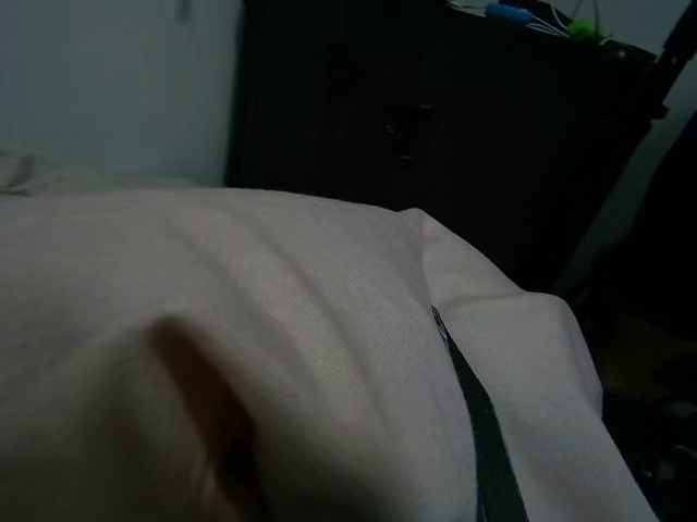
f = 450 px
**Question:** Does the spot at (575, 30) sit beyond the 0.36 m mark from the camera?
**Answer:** Yep.

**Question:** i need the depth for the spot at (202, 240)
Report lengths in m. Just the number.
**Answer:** 0.07

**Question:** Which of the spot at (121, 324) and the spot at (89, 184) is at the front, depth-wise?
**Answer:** spot at (121, 324)

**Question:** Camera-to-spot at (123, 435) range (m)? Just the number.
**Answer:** 0.06

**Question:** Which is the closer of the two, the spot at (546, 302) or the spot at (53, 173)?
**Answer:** spot at (546, 302)

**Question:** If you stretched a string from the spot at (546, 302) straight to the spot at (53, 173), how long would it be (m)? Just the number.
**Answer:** 0.81

